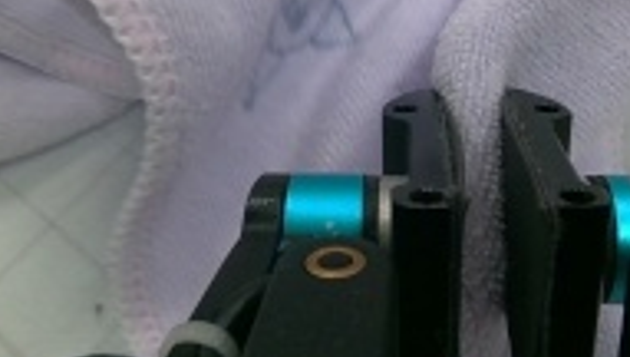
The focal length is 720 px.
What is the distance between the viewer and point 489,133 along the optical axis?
0.342 feet

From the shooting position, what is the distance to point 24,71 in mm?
144

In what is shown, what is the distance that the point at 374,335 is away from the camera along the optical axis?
62mm

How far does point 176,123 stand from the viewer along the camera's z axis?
10.0cm

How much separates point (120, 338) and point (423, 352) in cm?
5.6

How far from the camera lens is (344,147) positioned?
0.126m

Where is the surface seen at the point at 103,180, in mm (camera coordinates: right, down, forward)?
(-40, 0, 145)

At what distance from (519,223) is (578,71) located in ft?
0.129

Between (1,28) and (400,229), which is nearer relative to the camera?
(400,229)

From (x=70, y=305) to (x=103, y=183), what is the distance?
0.023m

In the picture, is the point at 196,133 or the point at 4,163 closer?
the point at 196,133

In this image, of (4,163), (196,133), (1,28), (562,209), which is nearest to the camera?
(562,209)

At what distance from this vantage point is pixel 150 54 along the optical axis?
94 mm

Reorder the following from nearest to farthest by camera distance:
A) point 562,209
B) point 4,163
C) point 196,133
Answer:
point 562,209
point 196,133
point 4,163

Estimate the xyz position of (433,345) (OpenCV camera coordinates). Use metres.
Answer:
(0.014, 0.019, 0.083)

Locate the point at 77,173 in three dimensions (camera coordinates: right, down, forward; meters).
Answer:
(-0.046, -0.001, 0.147)

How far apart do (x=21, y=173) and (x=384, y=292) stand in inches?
4.07

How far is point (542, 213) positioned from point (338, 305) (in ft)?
0.087

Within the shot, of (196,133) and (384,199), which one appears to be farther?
(196,133)

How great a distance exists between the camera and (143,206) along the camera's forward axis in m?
0.106

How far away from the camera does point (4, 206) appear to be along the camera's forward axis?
5.73 inches

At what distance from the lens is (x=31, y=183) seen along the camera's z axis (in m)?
0.147

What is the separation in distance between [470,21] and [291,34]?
0.100 feet
